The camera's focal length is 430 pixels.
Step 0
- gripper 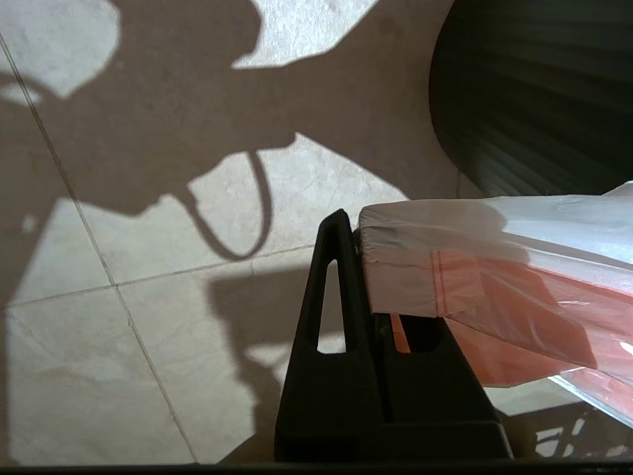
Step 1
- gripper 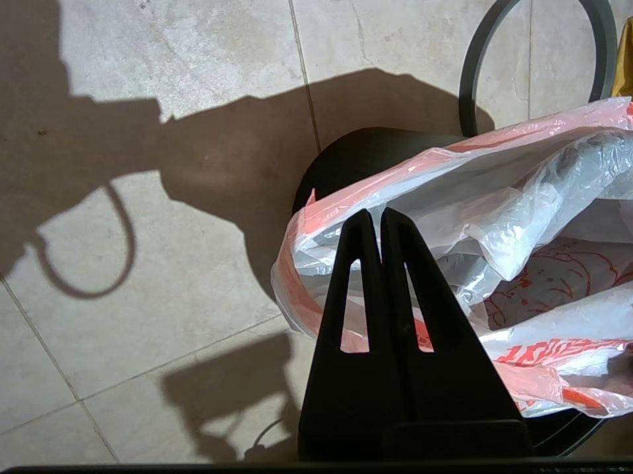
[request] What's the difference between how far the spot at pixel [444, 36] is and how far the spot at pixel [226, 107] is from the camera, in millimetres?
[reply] approx. 65 mm
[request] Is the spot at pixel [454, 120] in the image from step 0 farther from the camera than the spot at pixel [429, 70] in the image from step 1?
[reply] no
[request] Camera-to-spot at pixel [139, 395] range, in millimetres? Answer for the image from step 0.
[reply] approx. 422 mm
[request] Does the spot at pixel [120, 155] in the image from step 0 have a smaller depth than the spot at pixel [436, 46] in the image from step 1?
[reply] yes
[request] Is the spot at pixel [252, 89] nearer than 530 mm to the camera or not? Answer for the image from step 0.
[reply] yes
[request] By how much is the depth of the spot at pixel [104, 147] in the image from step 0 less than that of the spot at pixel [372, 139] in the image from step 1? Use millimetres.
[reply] 131 mm
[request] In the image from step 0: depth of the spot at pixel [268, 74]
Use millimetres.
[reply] approx. 306 mm
